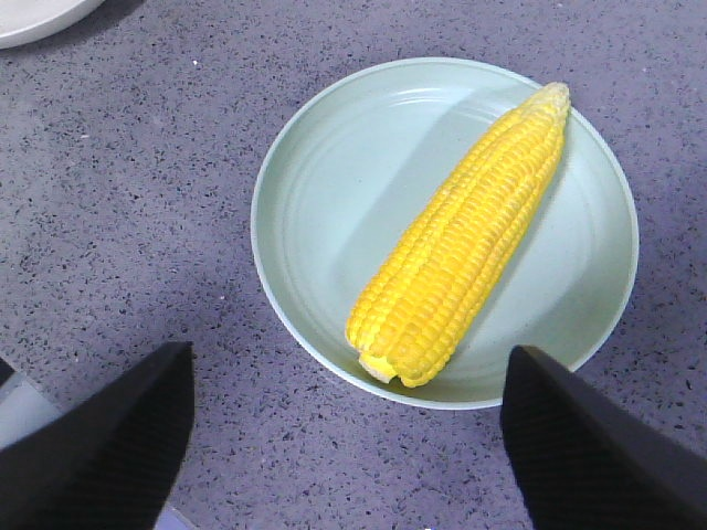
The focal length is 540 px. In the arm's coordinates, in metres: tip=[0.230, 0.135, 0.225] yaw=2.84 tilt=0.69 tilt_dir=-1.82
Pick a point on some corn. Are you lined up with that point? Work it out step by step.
Corn: at (411, 317)
Where the gripper would land, going straight down: (360, 405)
Offset right in the image ≈ 0.023 m
Offset up in the image ≈ 0.035 m
Image right, in the arm's axes = (cos(yaw), sin(yaw)) = (cos(2.84), sin(2.84)) = (-0.955, 0.297)
Image up, in the arm's axes = (-sin(yaw), cos(yaw)) = (-0.297, -0.955)
Move = offset right × image right + offset up × image up = 0.023 × (-0.955, 0.297) + 0.035 × (-0.297, -0.955) = (-0.032, -0.027) m
Goal = tip + move = (0.230, 0.135) + (-0.032, -0.027) = (0.198, 0.108) m
Distance to move = √((-0.032)² + (-0.027)²) = 0.042 m
Lined up (within 0.02 m)? 0.042 ≥ 0.02, so no
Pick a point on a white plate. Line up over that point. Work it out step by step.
White plate: at (359, 160)
Where the gripper would land, going straight down: (360, 405)
Offset right in the image ≈ -0.002 m
Offset up in the image ≈ 0.135 m
Image right, in the arm's axes = (cos(yaw), sin(yaw)) = (cos(2.84), sin(2.84)) = (-0.955, 0.297)
Image up, in the arm's axes = (-sin(yaw), cos(yaw)) = (-0.297, -0.955)
Move = offset right × image right + offset up × image up = -0.002 × (-0.955, 0.297) + 0.135 × (-0.297, -0.955) = (-0.038, -0.130) m
Goal = tip + move = (0.230, 0.135) + (-0.038, -0.130) = (0.192, 0.005) m
Distance to move = √((-0.038)² + (-0.130)²) = 0.135 m
Lined up before the move (within 0.02 m)? 0.135 ≥ 0.02, so no
